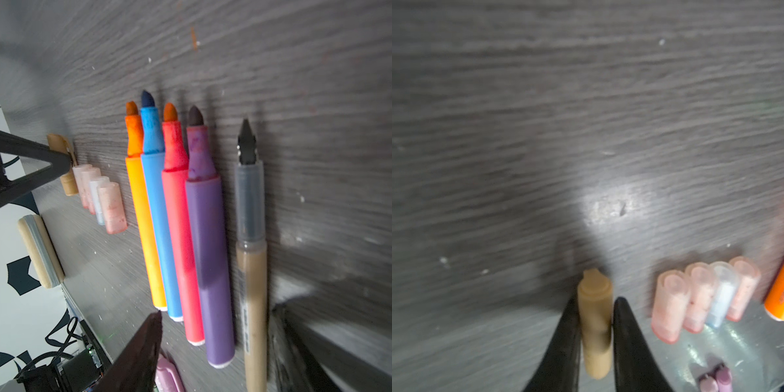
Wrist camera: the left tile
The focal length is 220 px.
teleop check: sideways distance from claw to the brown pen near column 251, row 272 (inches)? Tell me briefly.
Measured left/right from the fingertips, the brown pen near column 251, row 272 sits 0.5 inches right.

